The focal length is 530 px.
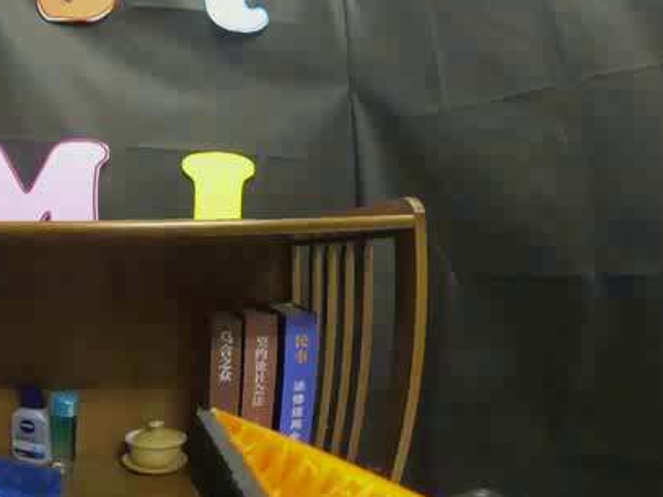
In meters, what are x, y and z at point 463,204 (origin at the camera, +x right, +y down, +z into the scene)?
(0.302, -0.099, 1.166)

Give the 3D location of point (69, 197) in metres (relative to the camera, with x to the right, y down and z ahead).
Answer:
(-0.531, -0.118, 0.987)

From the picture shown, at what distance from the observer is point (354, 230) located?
1.683 ft

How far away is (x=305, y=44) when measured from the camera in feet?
4.503

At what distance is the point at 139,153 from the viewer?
42.53 inches

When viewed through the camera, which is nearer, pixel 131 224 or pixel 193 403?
pixel 131 224

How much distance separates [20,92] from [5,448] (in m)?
0.860

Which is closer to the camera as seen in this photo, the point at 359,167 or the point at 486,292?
the point at 486,292

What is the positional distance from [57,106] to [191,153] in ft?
1.065

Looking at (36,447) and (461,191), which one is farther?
(461,191)

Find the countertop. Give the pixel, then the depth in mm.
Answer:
(142, 496), 582 mm

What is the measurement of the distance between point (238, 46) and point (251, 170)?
1.266 feet

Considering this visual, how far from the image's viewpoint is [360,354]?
596 mm

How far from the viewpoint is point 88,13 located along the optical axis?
1.090m

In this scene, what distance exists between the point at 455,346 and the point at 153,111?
35.22 inches

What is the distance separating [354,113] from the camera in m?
1.399

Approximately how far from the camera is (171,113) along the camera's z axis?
1136 millimetres

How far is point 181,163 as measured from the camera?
1.126 meters
